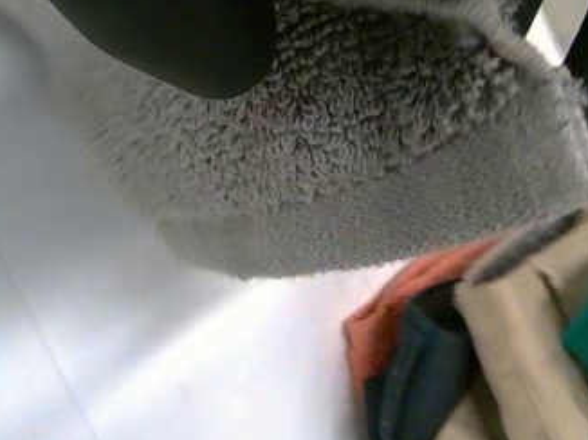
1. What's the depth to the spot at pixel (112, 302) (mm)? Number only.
285
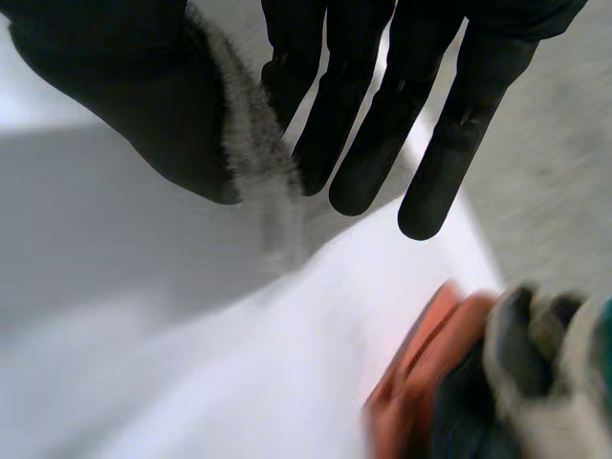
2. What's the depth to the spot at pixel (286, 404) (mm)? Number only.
194
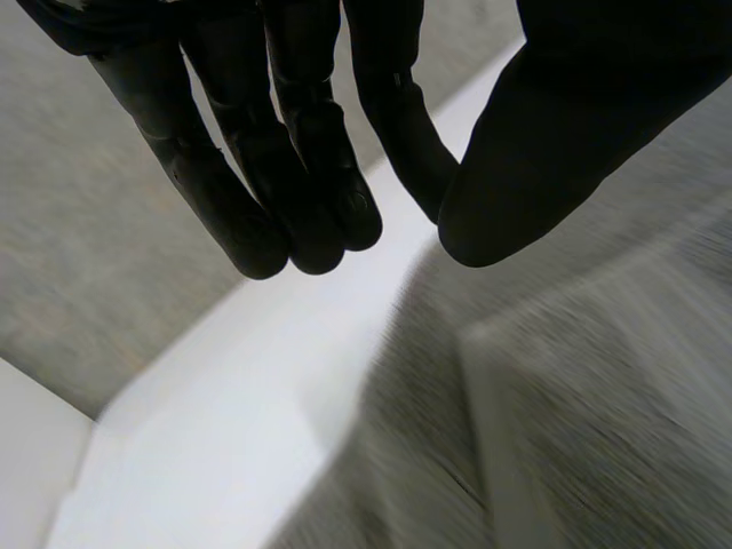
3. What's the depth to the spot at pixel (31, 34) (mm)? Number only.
434
